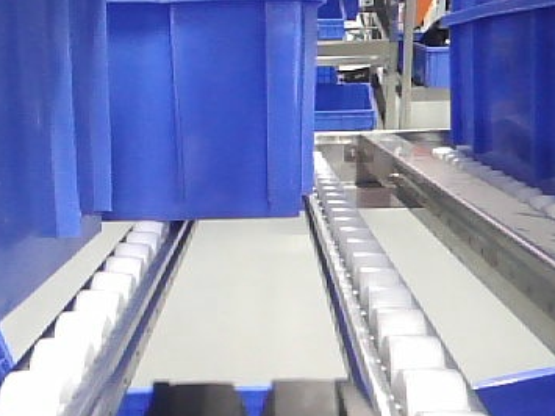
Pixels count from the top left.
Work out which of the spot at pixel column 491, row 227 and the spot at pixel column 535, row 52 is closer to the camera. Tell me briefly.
The spot at pixel column 491, row 227, I think.

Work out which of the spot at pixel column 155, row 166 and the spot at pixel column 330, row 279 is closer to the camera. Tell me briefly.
The spot at pixel column 330, row 279, I think.

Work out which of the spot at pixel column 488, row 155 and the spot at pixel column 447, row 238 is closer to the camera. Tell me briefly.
The spot at pixel column 447, row 238, I think.

